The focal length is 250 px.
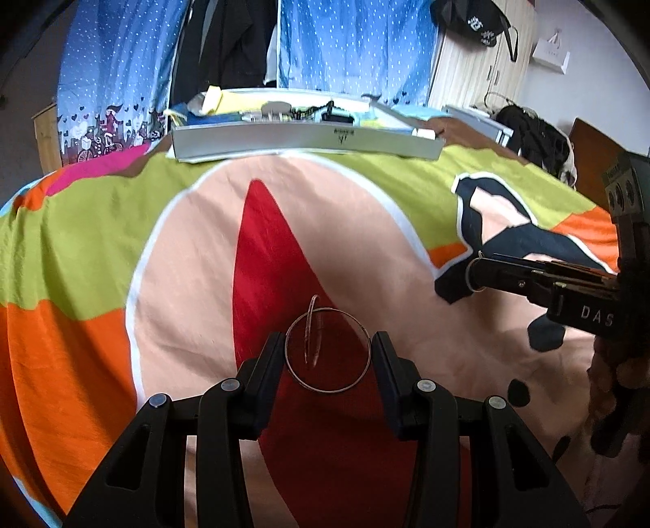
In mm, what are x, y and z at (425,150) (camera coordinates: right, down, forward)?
(135, -169, 292)

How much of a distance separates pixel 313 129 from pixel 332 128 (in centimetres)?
2.0

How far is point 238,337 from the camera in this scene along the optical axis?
0.531 ft

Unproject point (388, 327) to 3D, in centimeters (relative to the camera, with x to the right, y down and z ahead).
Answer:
(5.3, 4.6, 20.5)

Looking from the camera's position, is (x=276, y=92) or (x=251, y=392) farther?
(x=276, y=92)

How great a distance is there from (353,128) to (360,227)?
0.384ft

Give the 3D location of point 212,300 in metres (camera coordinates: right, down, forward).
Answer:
(-0.081, 0.019, 0.164)

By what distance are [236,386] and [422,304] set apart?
0.190 m

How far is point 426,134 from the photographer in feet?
0.889

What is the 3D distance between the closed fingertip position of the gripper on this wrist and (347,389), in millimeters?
61

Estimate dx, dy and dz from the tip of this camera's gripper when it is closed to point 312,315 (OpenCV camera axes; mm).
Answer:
(-10, -3, 60)

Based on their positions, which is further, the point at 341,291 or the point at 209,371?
the point at 341,291

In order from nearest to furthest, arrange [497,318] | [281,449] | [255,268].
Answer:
[281,449] → [255,268] → [497,318]

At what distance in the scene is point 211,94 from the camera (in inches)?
12.36

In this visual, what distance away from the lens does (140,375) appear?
0.124 metres

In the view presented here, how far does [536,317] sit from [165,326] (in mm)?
389

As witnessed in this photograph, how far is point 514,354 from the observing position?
18.3 cm

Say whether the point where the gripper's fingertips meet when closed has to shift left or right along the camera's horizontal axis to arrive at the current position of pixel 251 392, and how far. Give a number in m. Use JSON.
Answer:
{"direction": "left", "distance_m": 0.024}

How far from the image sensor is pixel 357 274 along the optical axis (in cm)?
21.7

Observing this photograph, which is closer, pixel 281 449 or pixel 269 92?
pixel 281 449

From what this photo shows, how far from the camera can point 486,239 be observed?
0.848 ft

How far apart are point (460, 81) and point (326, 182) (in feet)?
4.004

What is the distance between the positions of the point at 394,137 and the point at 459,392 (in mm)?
281

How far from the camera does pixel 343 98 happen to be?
0.414m

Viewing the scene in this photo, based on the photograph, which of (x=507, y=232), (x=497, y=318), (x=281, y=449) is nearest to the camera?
(x=281, y=449)

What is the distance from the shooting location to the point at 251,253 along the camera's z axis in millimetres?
190

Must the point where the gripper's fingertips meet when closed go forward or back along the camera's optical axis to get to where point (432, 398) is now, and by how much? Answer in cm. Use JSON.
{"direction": "back", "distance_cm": 6.4}
